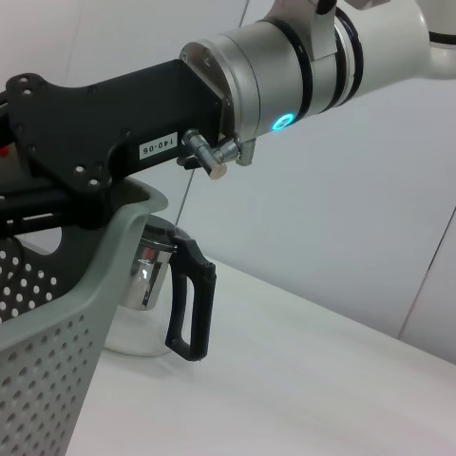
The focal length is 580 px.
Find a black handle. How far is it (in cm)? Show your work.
Position in the image: (189, 263)
Edge pixels: (188, 360), (193, 240)
Span in pixels = √((193 − 188)² + (360 − 240)²) = 120 px
Actual span ≈ 11.0 cm
Depth = focal length × actual span / span in pixels = 580 × 11.0 / 120 = 53.2 cm
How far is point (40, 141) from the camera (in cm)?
26.7
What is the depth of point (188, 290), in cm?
59.4
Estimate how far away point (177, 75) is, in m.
0.30
